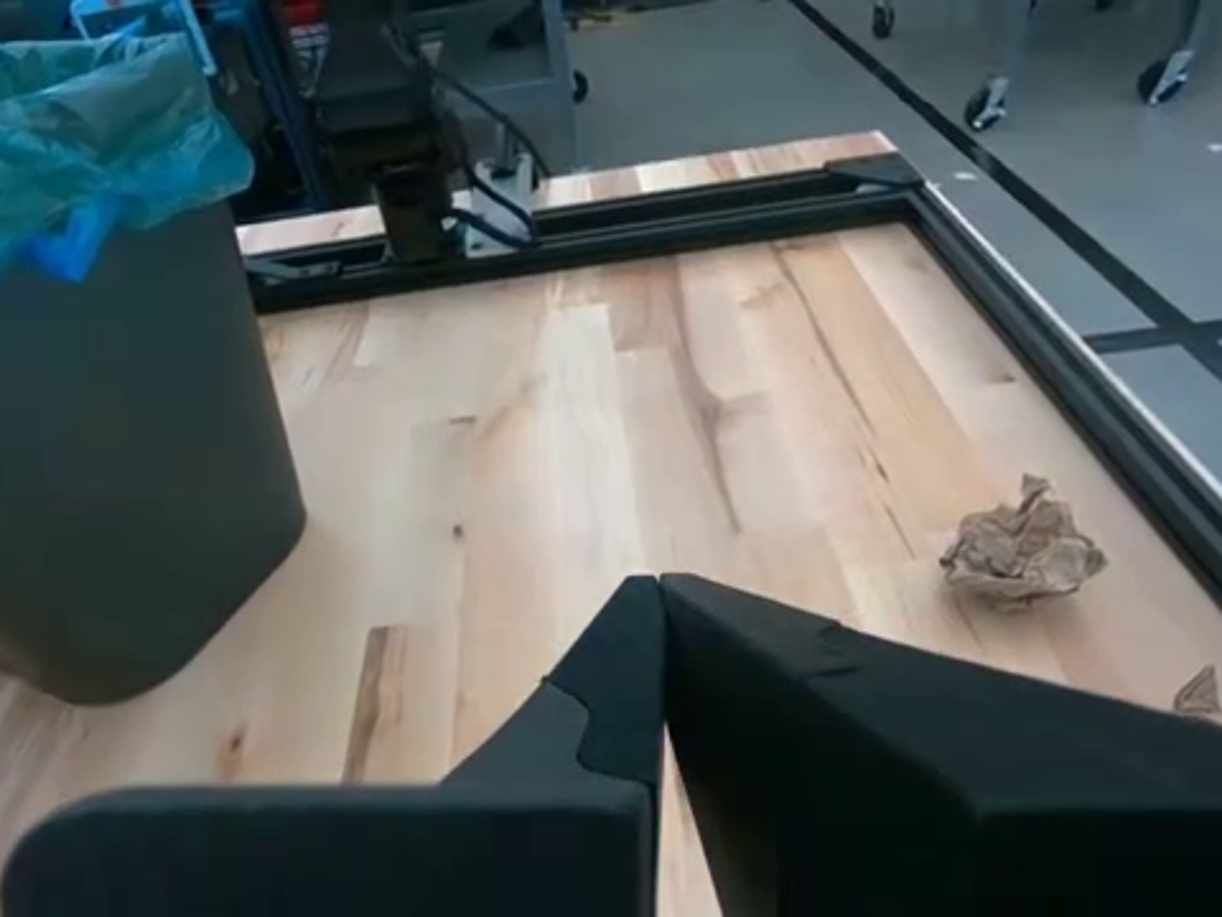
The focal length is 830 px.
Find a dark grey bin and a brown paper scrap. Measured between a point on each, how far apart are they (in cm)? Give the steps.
Dark grey bin: pixel (44, 485), depth ≈ 29.8 cm
Brown paper scrap: pixel (1022, 559), depth ≈ 33.7 cm
Gap across the image ≈ 37.9 cm
Depth gap = 33.7 - 29.8 = 3.9 cm
Total distance = sqrt(gap across the image^2 + depth gap^2) = sqrt(37.9^2 + 3.9^2) = 38.1 cm
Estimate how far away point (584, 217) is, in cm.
66.4
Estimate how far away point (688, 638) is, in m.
0.088
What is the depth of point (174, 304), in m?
0.321
